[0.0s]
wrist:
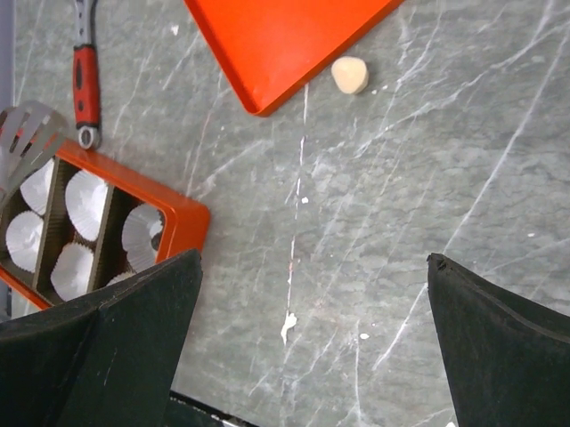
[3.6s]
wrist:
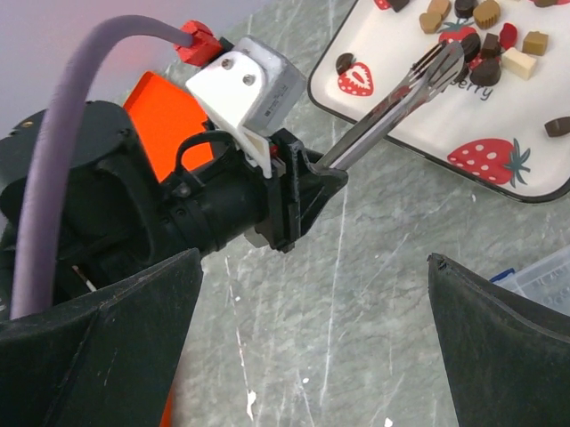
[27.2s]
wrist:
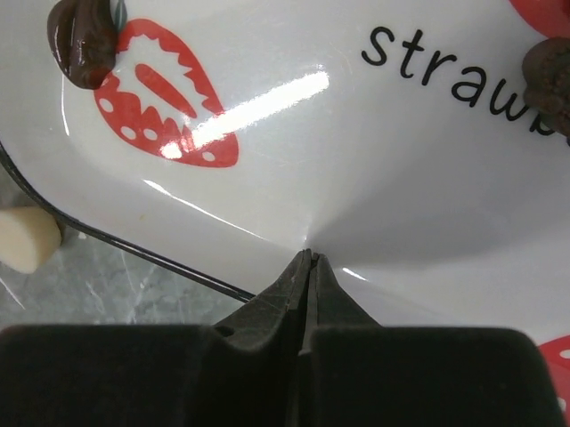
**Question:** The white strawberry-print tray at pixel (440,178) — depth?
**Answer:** 0.13 m.

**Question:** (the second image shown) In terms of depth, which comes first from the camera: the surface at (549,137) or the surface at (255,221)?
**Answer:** The surface at (255,221).

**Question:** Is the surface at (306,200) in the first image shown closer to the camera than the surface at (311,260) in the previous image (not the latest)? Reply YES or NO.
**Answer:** YES.

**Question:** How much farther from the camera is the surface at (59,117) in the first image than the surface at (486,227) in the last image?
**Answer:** 0.25 m.

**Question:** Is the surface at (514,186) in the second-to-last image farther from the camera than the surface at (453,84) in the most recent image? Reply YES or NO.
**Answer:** YES.

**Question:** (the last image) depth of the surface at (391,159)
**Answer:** 0.13 m.

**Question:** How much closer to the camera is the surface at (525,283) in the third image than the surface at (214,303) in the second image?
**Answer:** 0.42 m.

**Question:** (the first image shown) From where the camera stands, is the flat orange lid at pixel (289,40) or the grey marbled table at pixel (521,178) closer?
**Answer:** The grey marbled table.

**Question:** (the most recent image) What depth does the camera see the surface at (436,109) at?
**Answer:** 0.12 m.

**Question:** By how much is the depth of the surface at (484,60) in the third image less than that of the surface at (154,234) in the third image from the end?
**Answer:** 0.37 m.

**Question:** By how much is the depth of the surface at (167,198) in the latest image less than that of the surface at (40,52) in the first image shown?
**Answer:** 0.43 m.

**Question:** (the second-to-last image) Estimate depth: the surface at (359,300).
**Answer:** 0.45 m.

